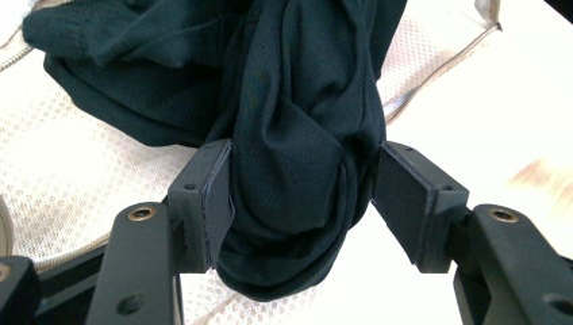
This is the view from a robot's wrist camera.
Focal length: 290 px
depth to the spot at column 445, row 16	239 mm.
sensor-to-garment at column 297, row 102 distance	90 mm.
